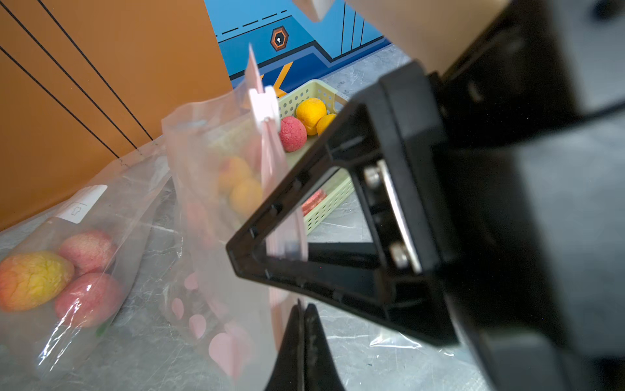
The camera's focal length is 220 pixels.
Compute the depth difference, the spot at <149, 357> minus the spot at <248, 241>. It's 208 mm deeper.
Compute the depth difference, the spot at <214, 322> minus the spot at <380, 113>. It's 261 mm deeper.
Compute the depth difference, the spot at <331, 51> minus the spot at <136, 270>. It's 239 mm deeper.
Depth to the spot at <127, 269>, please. The camera is 355 mm from the spot at <127, 269>.
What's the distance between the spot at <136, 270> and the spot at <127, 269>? Close to 15 mm.
